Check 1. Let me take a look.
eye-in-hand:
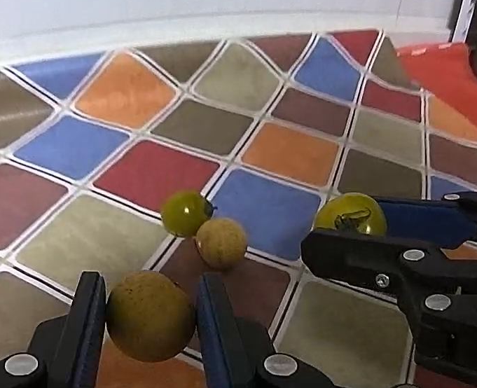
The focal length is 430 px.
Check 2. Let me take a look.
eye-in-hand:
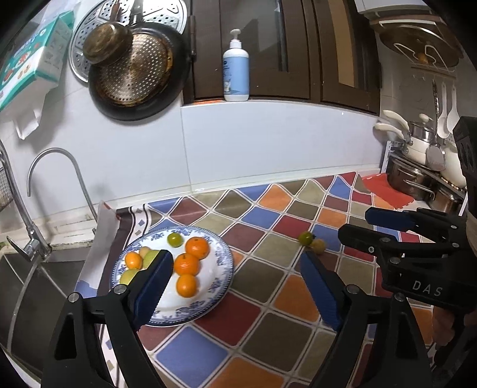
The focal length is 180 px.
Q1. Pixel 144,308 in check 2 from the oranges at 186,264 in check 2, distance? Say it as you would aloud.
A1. Nineteen centimetres

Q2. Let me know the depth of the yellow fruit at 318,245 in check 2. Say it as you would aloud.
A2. Twenty-nine centimetres

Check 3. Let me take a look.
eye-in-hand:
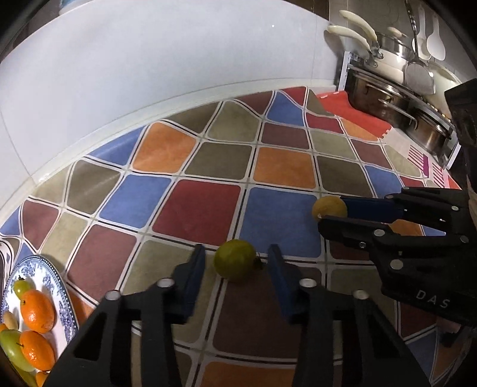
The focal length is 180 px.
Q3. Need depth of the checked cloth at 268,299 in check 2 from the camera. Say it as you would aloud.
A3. Twenty-three centimetres

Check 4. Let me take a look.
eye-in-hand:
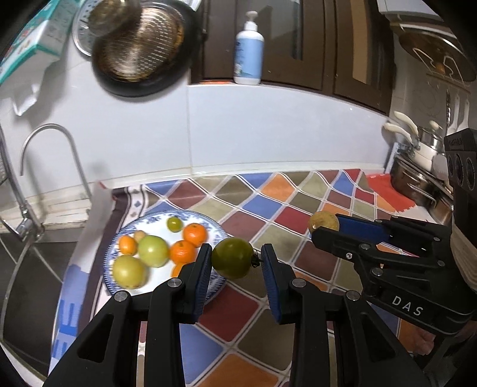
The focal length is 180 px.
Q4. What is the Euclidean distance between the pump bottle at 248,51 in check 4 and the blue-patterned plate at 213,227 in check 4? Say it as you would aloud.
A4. Thirty-six centimetres

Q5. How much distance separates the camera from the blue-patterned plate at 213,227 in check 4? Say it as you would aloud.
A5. Thirty-two centimetres

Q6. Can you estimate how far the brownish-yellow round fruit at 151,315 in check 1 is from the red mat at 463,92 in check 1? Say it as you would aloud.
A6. Fifty-two centimetres

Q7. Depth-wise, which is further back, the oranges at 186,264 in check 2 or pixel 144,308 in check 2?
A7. The oranges at 186,264 in check 2

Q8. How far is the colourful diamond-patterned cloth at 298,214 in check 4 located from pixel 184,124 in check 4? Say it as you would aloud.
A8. Thirty centimetres

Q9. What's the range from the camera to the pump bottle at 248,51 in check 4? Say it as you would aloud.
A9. Twenty-eight centimetres

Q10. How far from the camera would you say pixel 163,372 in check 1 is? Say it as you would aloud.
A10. Eighteen centimetres

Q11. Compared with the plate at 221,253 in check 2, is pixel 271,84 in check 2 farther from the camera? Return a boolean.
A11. True

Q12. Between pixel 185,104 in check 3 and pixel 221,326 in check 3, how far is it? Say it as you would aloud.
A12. Twenty-six centimetres

